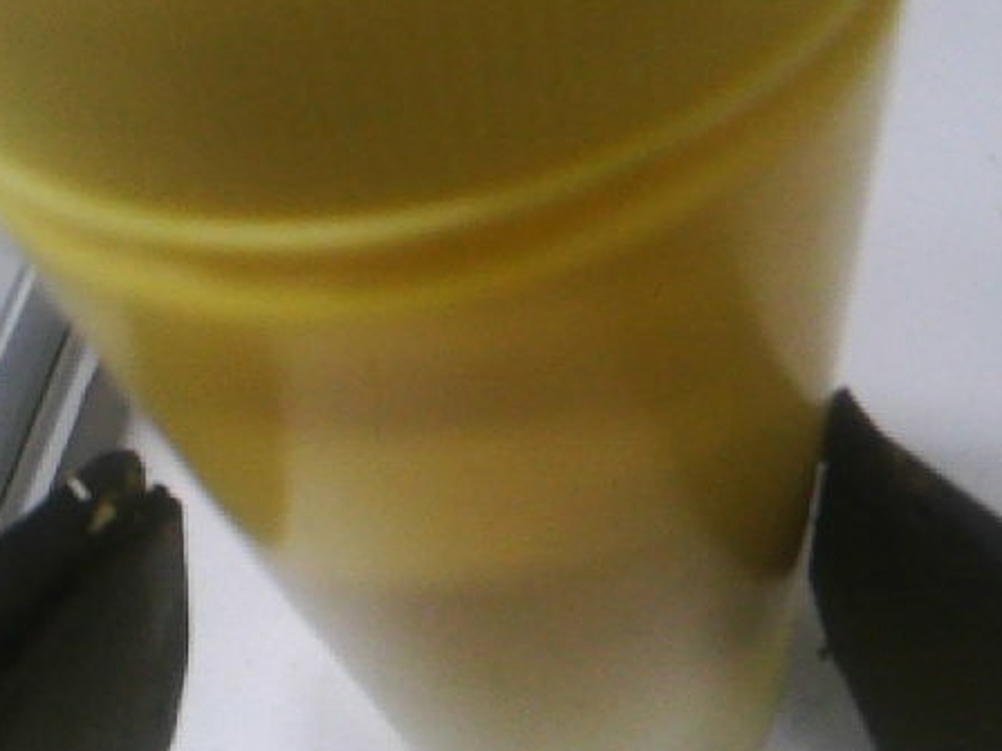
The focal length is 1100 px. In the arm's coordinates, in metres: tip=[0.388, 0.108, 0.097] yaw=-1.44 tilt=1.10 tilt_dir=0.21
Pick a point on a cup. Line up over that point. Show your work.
Cup: pixel (402, 66)
Going straight down, the gripper lands at: (496, 524)
Offset right in the picture ~ 0.006 m (as if seen from straight overhead; perspective puts the point's pixel left of the landing spot)
Offset up in the picture ~ -0.007 m (as if seen from straight overhead; perspective puts the point's pixel above the landing spot)
Picture right, in the arm's axes = (cos(yaw), sin(yaw)) = (cos(-1.44), sin(-1.44)) = (0.130, -0.991)
Picture up, in the arm's axes = (-sin(yaw), cos(yaw)) = (0.991, 0.130)
Move = offset right * picture right + offset up * picture up = 0.006 * (0.130, -0.991) + (-0.007) * (0.991, 0.130) = (-0.006, -0.007) m
New position = tip + move = (0.388, 0.108) + (-0.006, -0.007) = (0.382, 0.101) m
Distance to move = sqrt((-0.006)**2 + (-0.007)**2) = 0.009 m
Lined up before the move (within 0.02 m)? 0.009 < 0.02, so yes
